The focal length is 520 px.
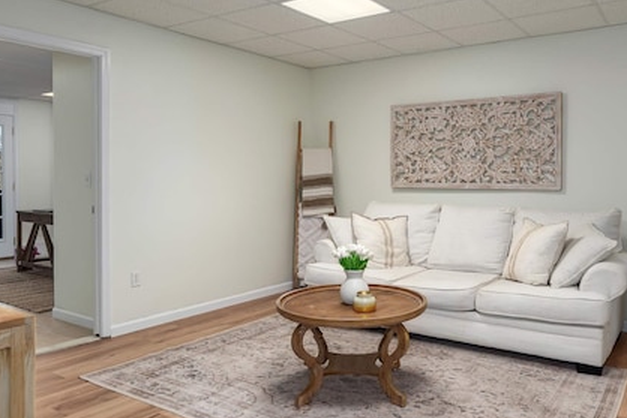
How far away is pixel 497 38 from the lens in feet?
13.7

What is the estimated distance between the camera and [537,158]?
4102 mm

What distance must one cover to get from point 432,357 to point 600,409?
1.07 metres

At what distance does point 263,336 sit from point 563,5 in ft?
10.2

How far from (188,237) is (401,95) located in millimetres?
2350

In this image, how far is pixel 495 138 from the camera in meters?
4.32

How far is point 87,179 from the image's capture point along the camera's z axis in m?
4.25

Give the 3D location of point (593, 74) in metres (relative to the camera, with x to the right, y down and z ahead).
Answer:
(2.20, -1.06, 3.83)

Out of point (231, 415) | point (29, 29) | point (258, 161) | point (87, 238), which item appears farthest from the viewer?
point (258, 161)

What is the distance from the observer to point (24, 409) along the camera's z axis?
4.67 ft

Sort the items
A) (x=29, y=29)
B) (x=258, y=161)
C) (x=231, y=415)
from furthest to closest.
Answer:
(x=258, y=161) > (x=29, y=29) > (x=231, y=415)

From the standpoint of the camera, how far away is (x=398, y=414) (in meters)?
2.54

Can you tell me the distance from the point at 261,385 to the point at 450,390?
41.0 inches

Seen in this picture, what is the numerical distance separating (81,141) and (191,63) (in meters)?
1.05

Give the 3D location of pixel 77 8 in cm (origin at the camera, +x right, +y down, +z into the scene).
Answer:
(-159, -138, 375)

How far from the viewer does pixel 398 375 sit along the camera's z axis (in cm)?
304

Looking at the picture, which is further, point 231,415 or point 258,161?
point 258,161

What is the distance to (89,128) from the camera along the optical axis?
4.20 m

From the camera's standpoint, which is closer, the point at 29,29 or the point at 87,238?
the point at 29,29

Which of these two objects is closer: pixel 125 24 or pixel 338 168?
pixel 125 24

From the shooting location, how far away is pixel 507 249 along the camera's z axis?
387 centimetres

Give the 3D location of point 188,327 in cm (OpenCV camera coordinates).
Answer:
(-95, 92, 421)

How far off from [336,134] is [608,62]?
2.69 metres
